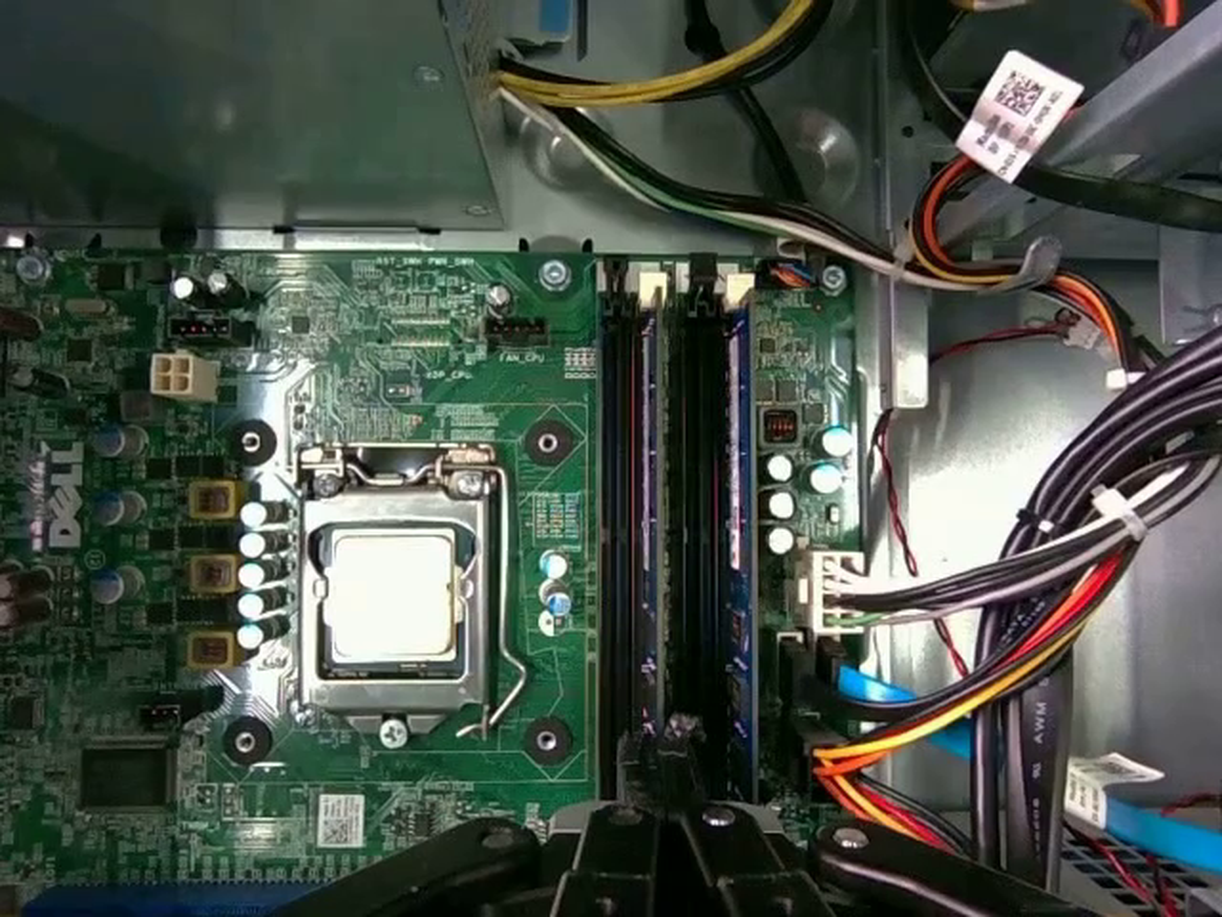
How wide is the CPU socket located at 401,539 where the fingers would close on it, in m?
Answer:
0.048 m
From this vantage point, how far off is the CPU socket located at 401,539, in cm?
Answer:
18.6 cm
